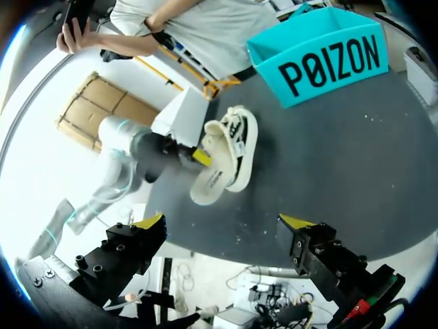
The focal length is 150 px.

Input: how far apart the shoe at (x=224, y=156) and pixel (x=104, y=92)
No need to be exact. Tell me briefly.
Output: I'd say 177cm.
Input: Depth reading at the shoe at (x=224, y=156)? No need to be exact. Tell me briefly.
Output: Estimated at 37cm.
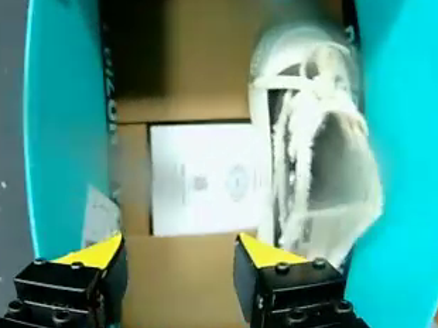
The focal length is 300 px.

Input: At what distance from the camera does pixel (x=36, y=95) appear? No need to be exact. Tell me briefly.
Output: I'd say 13cm.
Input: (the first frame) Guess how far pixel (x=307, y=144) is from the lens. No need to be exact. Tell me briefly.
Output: The depth is 29cm.
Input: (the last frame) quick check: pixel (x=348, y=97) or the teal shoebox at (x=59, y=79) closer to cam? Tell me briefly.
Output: The teal shoebox at (x=59, y=79), it seems.
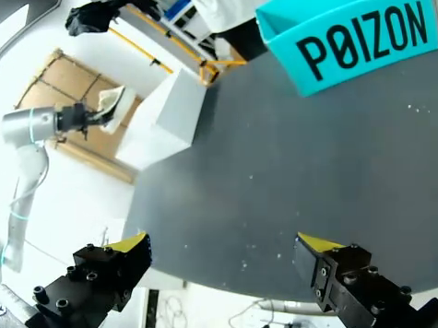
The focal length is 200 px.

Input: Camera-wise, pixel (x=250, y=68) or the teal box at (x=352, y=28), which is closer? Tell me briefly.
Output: The teal box at (x=352, y=28), it seems.
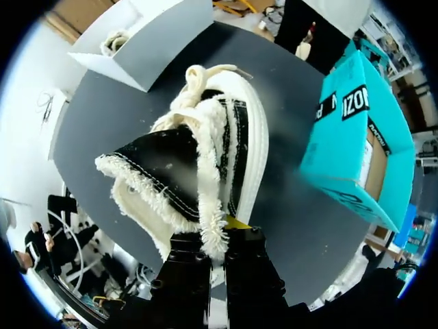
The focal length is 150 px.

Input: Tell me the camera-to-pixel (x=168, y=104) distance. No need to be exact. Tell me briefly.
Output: About 27cm.
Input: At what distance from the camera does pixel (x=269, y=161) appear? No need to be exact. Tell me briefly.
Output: The camera is 27cm from pixel (x=269, y=161).
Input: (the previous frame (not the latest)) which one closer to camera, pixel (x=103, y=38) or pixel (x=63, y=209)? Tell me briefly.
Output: That would be pixel (x=63, y=209).
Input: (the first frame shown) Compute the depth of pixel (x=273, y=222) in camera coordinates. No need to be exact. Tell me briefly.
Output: About 27cm.
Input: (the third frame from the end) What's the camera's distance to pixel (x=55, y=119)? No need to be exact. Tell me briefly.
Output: Roughly 15cm from the viewpoint.
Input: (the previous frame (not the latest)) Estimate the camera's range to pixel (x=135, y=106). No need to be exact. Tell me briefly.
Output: I'd say 169cm.
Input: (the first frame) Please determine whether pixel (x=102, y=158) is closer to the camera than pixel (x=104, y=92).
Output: Yep
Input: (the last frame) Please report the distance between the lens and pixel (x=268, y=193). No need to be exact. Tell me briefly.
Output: 26cm from the camera.
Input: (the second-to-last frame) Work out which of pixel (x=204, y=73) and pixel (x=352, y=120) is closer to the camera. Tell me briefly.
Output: Pixel (x=352, y=120) is nearer the lens.
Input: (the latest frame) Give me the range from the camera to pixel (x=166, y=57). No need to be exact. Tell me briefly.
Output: I'd say 25cm.
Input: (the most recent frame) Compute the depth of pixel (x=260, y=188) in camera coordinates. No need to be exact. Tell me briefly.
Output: 27cm from the camera.
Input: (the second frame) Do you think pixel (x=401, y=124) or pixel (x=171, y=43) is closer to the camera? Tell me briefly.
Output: Pixel (x=401, y=124) is closest.
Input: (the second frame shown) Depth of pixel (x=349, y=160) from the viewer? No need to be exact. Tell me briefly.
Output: Looks like 23cm.
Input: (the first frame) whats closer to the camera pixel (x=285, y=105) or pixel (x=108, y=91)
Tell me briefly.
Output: Should be pixel (x=285, y=105).
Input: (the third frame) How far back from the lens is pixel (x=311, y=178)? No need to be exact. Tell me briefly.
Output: Pixel (x=311, y=178) sits about 30cm away.
